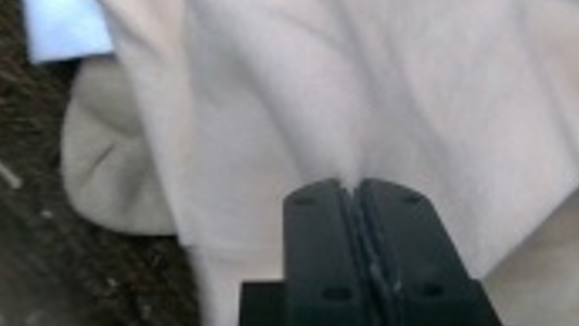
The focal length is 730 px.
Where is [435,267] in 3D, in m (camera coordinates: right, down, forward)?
(0.017, 0.012, 0.085)

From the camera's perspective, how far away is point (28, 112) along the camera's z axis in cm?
23.3

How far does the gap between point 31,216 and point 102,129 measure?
4.1 centimetres

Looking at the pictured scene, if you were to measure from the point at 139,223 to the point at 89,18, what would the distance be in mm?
62

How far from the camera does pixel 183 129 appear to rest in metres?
0.183

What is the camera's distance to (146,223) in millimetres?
220

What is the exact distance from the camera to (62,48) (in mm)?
212

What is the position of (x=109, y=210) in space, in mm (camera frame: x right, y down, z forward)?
(-54, 14, 219)

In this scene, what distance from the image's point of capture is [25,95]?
0.233 metres

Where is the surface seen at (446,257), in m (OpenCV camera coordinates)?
(0.019, 0.011, 0.087)

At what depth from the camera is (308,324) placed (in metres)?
0.078

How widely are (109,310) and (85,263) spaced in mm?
17

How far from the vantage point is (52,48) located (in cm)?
21.2

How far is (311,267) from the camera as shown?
0.086 metres

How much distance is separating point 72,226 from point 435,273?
0.173 meters

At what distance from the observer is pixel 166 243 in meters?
0.229
